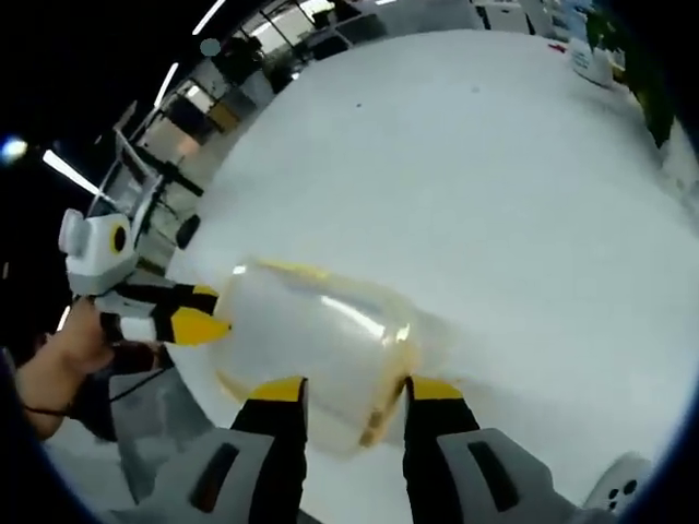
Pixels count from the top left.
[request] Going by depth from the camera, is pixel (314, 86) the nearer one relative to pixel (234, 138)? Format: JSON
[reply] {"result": true}
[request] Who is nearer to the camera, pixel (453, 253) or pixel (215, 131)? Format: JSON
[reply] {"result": "pixel (453, 253)"}
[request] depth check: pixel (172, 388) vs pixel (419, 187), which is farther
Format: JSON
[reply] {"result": "pixel (172, 388)"}
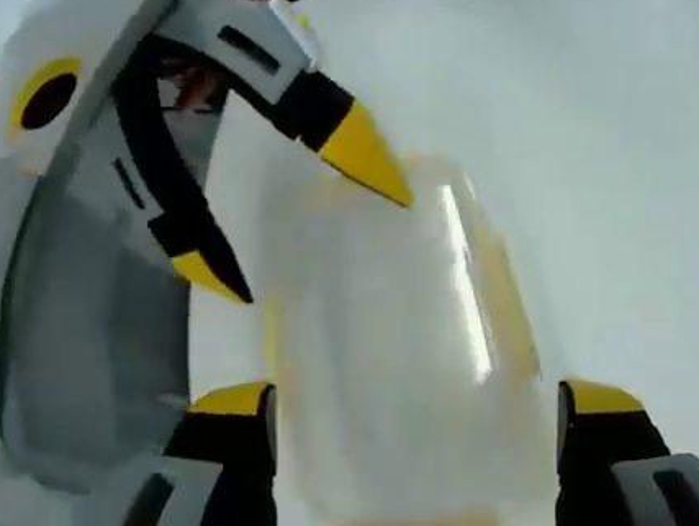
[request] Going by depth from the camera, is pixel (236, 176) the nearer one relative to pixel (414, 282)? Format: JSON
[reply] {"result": false}
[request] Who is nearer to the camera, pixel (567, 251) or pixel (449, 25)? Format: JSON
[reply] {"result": "pixel (567, 251)"}
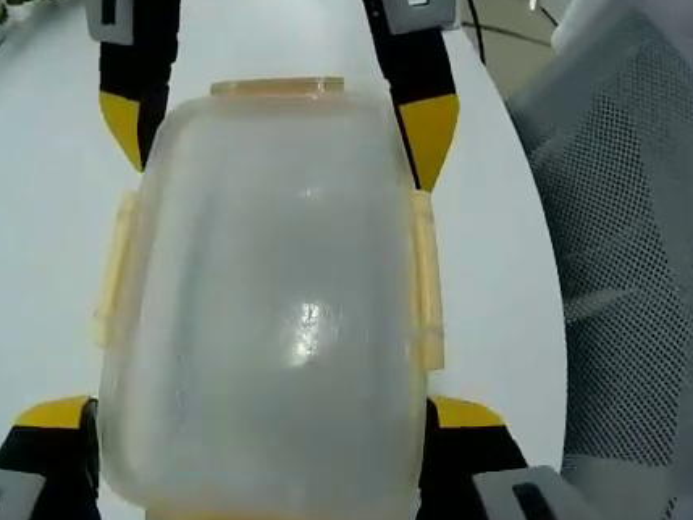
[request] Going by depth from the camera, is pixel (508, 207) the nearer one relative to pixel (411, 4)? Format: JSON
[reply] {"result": false}
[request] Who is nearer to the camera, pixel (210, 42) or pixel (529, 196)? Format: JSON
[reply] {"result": "pixel (529, 196)"}
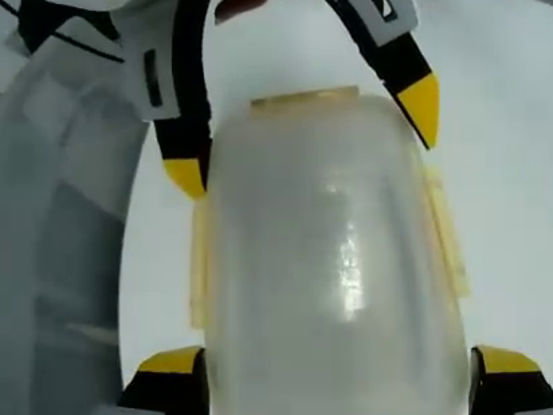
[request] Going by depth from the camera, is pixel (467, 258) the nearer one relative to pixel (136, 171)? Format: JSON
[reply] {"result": true}
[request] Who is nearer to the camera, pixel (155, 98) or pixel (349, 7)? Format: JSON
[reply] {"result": "pixel (349, 7)"}
